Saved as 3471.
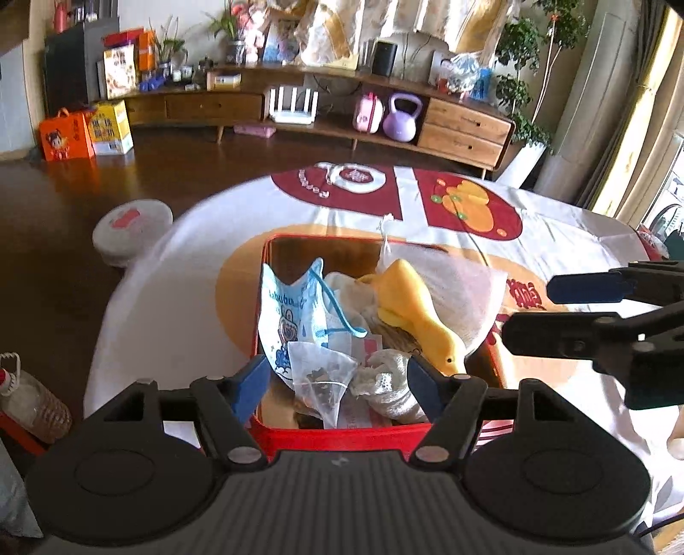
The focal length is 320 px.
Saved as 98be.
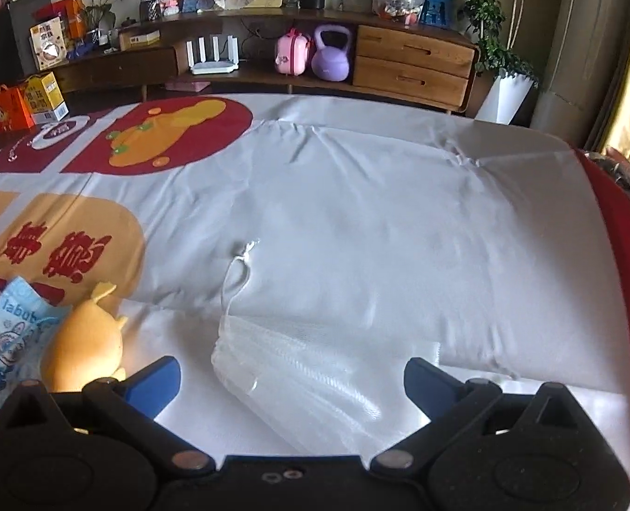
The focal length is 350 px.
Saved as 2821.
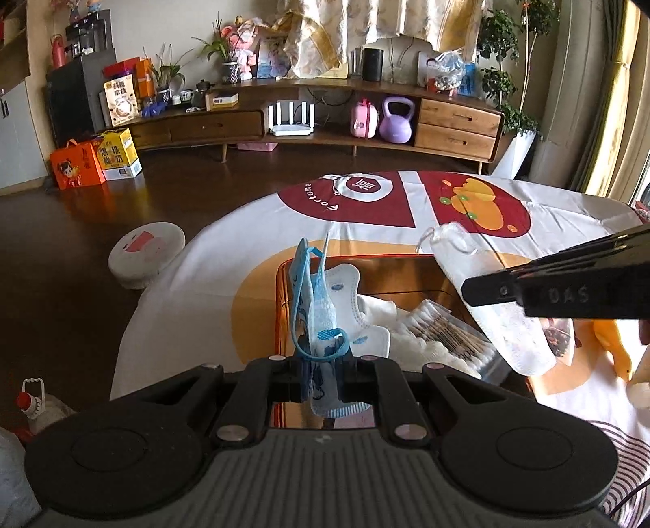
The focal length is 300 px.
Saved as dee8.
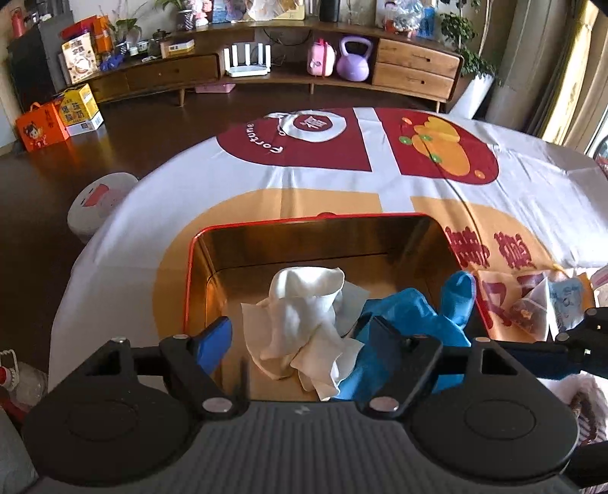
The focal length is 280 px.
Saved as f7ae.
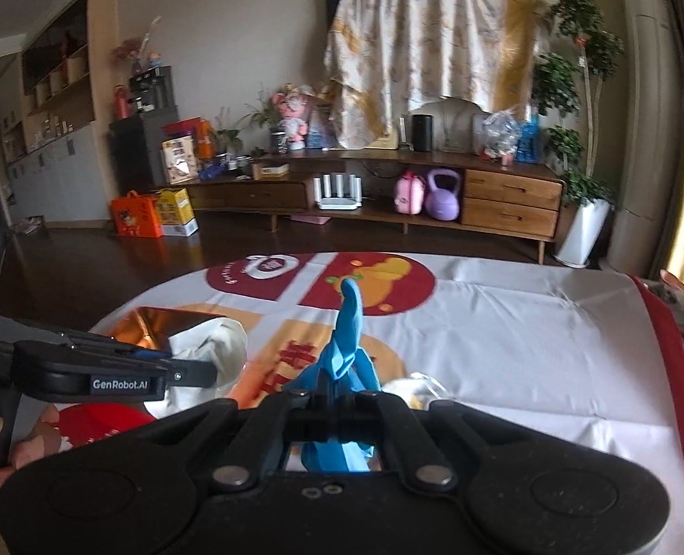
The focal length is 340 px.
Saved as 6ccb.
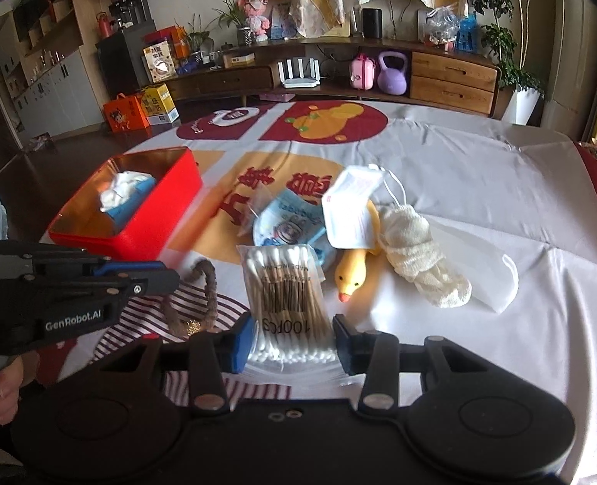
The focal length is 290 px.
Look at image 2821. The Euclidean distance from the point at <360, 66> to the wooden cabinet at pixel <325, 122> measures 17 inches.
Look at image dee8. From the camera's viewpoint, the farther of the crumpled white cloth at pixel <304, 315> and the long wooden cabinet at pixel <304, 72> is the long wooden cabinet.
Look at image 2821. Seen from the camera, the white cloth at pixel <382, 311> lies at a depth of 10 inches.
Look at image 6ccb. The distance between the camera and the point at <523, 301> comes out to 9 inches.
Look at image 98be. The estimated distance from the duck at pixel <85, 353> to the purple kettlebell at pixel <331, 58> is 60 inches.
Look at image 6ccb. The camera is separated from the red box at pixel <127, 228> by 10 inches.
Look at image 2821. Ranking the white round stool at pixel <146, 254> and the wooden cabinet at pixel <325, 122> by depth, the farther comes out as the wooden cabinet.
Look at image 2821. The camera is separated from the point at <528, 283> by 4 inches.
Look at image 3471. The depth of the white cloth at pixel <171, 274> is 13 inches.
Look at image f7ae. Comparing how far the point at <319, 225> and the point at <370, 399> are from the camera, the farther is the point at <319, 225>.
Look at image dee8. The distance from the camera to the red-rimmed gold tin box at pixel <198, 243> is 7 inches.
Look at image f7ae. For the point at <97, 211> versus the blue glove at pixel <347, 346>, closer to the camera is the blue glove at pixel <347, 346>.
